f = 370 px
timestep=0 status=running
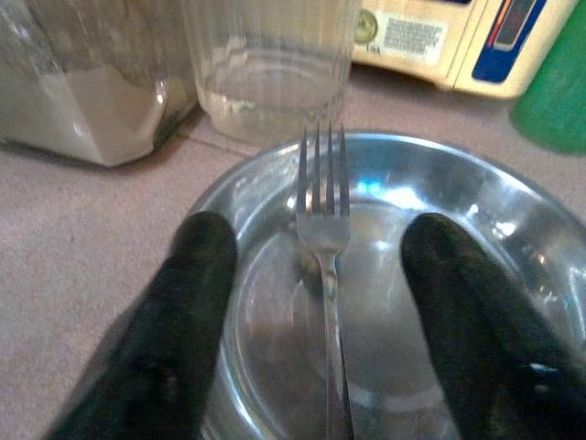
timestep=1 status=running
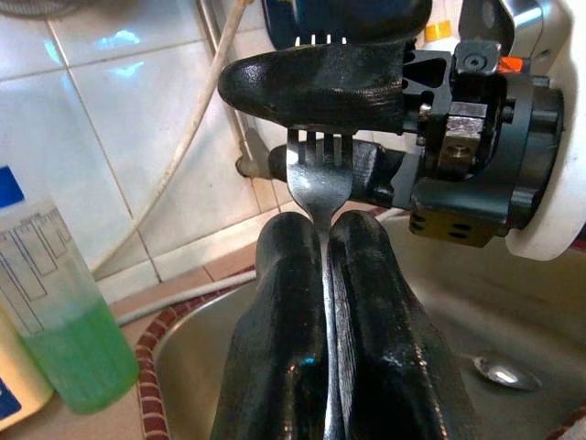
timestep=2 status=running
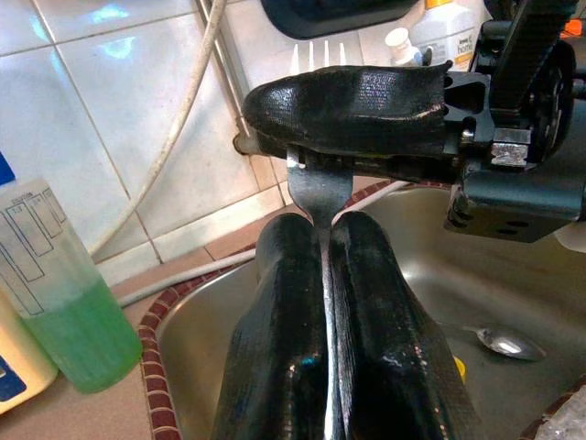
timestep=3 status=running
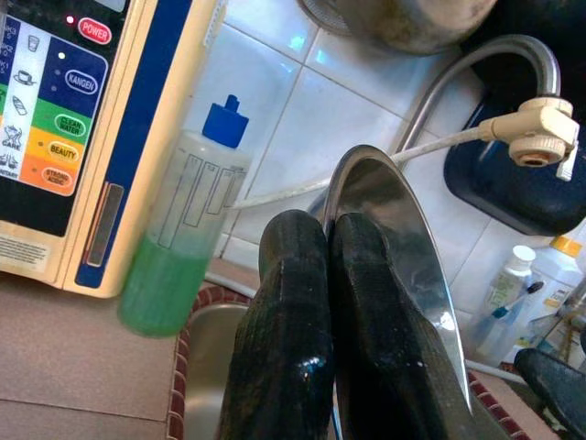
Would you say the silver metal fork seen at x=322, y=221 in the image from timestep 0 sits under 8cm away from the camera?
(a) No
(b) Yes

(a)

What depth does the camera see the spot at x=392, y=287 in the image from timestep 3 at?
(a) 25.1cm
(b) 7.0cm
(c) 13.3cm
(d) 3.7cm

(b)

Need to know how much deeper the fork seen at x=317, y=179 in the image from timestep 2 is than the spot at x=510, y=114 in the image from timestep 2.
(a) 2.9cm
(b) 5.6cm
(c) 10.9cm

(a)

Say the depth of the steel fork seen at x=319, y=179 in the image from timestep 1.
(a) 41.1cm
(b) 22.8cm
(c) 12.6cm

(c)

